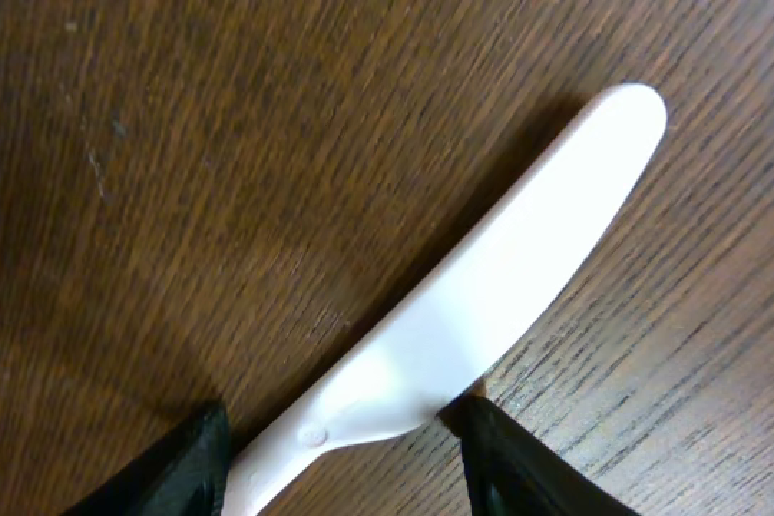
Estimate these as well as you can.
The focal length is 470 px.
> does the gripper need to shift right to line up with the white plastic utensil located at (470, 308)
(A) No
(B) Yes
(B) Yes
